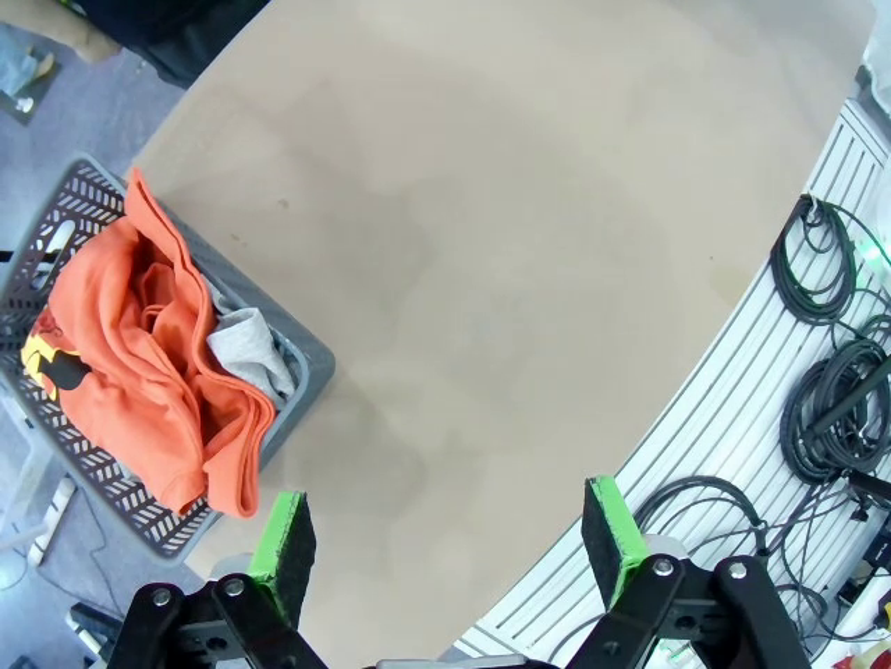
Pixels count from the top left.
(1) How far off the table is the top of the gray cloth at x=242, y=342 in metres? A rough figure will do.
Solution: 0.15
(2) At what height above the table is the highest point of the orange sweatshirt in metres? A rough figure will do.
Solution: 0.15
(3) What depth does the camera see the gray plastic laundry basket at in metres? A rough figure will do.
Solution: 0.38
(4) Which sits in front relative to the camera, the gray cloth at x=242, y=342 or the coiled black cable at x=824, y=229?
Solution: gray cloth
